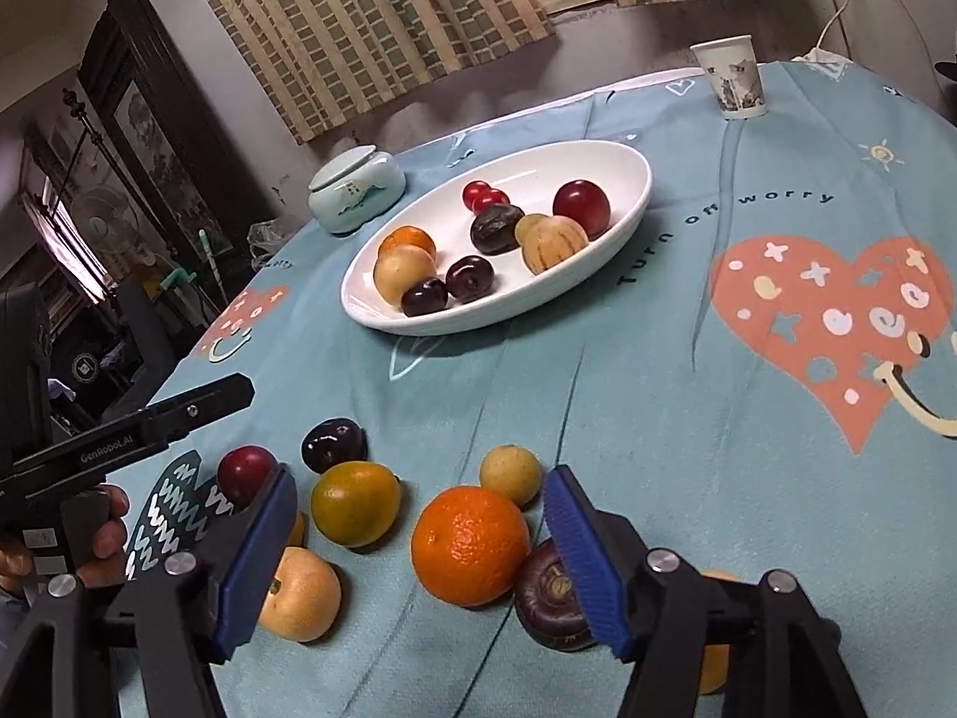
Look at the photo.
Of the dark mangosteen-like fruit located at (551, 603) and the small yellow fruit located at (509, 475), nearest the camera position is the dark mangosteen-like fruit.
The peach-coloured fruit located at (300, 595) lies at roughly 157 mm from the camera.
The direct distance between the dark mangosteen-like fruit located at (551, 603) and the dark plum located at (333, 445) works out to 144 mm.
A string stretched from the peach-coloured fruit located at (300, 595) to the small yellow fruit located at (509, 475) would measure 97 mm.
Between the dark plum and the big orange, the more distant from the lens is the dark plum.
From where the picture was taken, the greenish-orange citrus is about 179 mm away.
